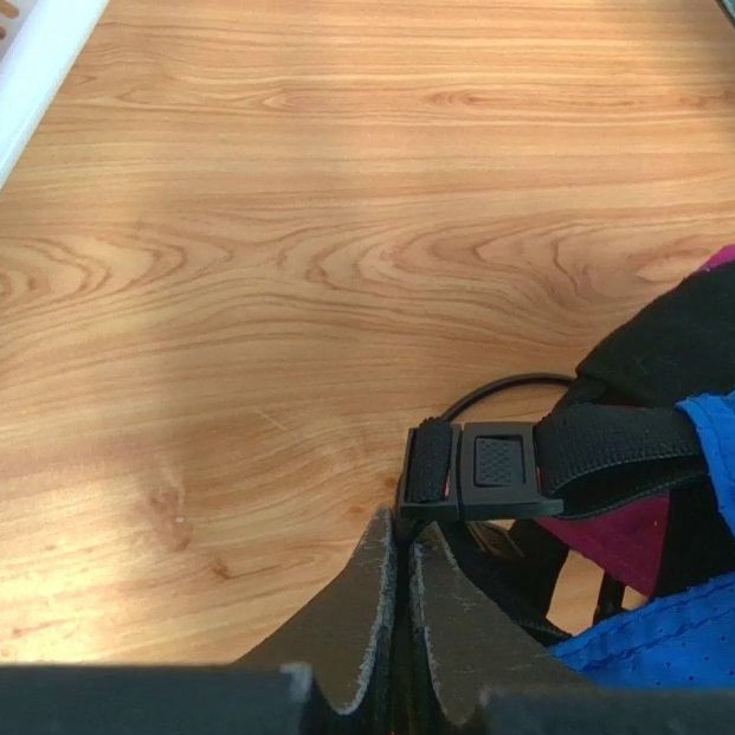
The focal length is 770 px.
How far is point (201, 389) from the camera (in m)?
0.305
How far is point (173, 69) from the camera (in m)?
0.301
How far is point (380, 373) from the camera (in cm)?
32.9
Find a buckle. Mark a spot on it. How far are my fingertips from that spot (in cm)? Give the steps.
Where the fingertips would meet: at (404, 531), depth ~ 14.9 cm
Buckle: at (469, 481), depth ~ 14.0 cm
Ahead = object depth - fingertip depth = 14.0 - 14.9 = -0.9 cm
Right of the fingertips ~ 1.2 cm
Down from the fingertips ~ -1.0 cm
Total distance = sqrt(ahead**2 + right**2 + down**2) = sqrt((-0.9)**2 + 1.2**2 + (-1.0)**2) = 1.8 cm
